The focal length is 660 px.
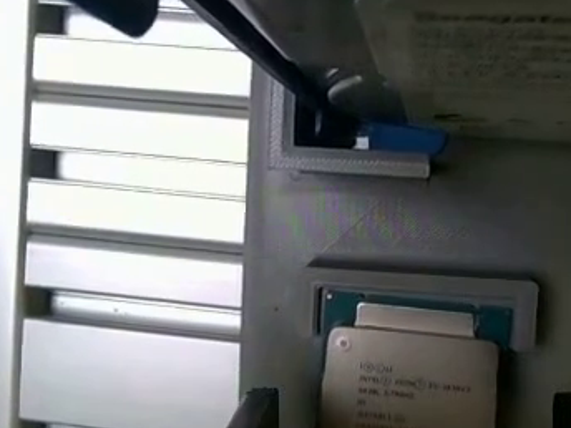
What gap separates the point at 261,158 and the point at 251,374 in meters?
0.058

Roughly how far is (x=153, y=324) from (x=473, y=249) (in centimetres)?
9.3

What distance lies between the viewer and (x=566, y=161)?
157 millimetres

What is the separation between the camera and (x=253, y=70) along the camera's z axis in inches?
6.87

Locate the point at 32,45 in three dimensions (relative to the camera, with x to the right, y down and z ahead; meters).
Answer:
(-0.070, -0.047, 0.191)

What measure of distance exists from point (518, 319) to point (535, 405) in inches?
1.10

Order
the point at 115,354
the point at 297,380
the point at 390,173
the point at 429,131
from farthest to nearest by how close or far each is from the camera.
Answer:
the point at 115,354 → the point at 297,380 → the point at 429,131 → the point at 390,173

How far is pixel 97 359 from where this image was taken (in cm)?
19.4

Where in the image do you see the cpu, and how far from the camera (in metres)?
(407, 403), 0.154 metres

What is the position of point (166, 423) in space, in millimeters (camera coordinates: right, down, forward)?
(-33, 60, 191)

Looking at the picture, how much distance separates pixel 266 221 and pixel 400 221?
3.5 cm

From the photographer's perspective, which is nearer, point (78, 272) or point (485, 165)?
point (485, 165)

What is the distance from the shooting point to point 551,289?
0.159 meters

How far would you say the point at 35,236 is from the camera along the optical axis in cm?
19.6

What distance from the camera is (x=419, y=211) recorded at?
0.541ft

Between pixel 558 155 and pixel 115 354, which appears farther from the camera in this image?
pixel 115 354

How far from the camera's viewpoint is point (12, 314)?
0.198 m

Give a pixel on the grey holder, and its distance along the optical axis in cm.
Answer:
[522,309], 15.1 cm

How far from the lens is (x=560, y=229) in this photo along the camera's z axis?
158 millimetres
